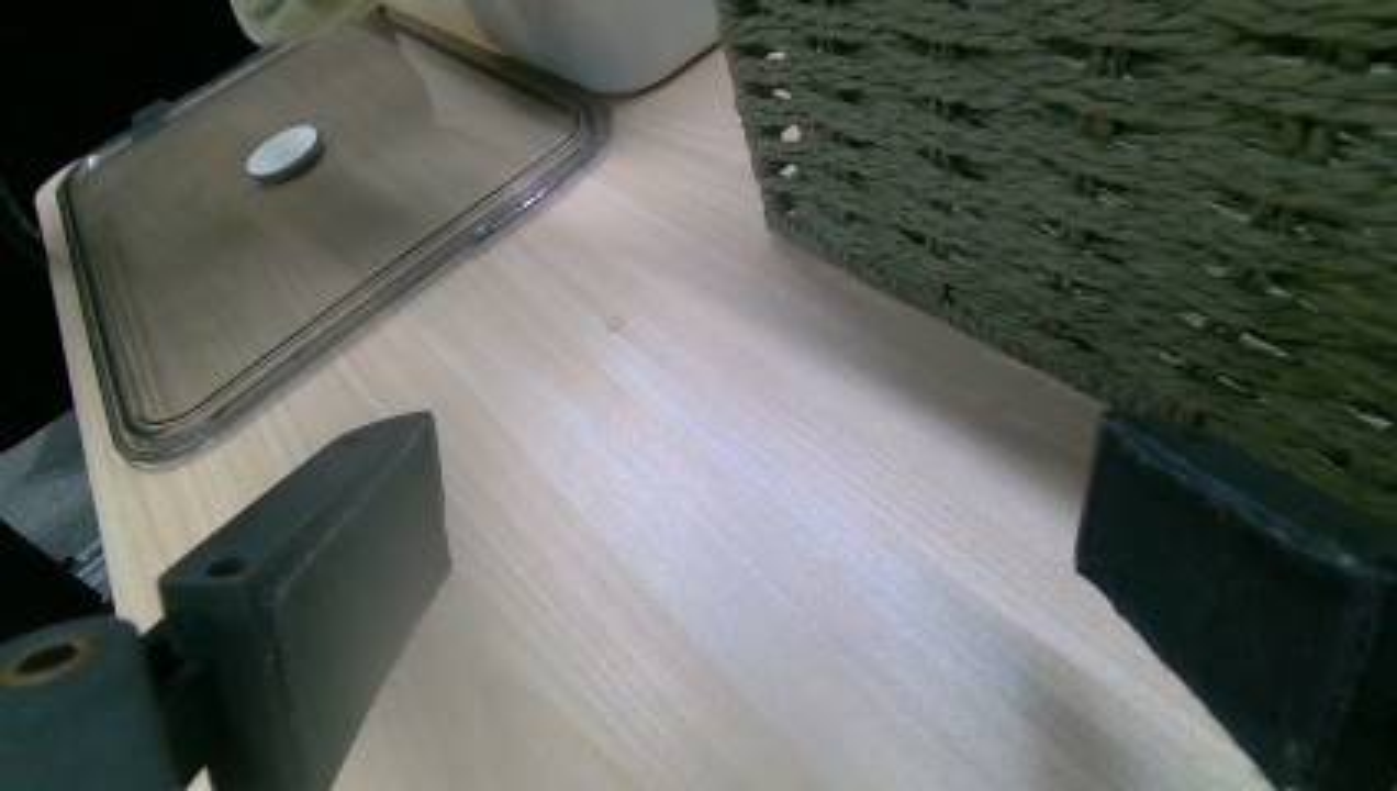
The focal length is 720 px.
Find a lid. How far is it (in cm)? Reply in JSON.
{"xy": [285, 199], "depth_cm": 30.7}
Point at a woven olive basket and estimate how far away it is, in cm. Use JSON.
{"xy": [1092, 173], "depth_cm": 11.5}
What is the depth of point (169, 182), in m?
0.35
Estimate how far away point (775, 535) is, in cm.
15.0
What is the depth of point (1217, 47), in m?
0.09
